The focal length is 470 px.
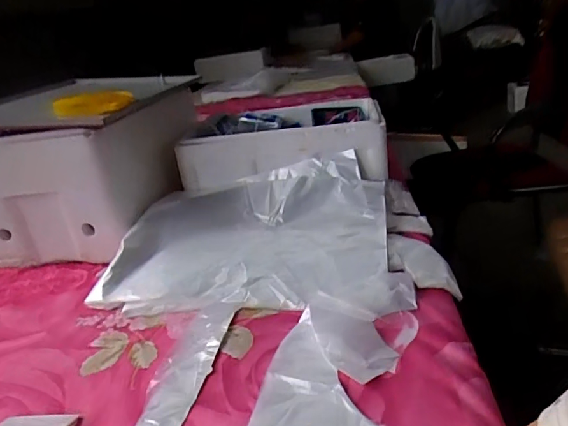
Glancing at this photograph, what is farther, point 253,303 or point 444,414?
point 253,303

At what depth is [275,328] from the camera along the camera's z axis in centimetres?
59.3

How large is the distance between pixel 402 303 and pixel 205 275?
0.27 metres

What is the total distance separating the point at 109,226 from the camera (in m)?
0.78

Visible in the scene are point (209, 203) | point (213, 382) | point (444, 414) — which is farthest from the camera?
point (209, 203)

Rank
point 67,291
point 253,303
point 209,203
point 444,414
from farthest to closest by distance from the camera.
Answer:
point 209,203 → point 67,291 → point 253,303 → point 444,414

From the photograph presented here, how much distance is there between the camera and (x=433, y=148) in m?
2.44

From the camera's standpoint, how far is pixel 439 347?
52.2 centimetres

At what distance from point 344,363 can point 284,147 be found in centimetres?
44.3

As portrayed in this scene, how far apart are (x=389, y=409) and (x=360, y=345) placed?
8.7 cm

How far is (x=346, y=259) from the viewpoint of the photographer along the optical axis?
676mm

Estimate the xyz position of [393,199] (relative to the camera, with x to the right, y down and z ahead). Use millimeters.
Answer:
(195, -23, 831)

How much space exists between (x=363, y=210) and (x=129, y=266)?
0.38 metres

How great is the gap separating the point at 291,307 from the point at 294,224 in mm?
187

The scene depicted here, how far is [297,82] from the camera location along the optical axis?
262.7cm

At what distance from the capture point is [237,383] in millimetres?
512

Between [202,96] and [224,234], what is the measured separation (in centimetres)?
152.8

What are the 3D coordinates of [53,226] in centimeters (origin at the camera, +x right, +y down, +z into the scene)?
(-37.4, 2.2, 76.1)

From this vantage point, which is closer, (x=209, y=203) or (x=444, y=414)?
(x=444, y=414)

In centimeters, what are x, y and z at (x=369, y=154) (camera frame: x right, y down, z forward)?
(15.3, -10.5, 84.4)

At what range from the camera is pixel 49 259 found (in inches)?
31.56

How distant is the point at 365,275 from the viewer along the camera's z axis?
0.64m
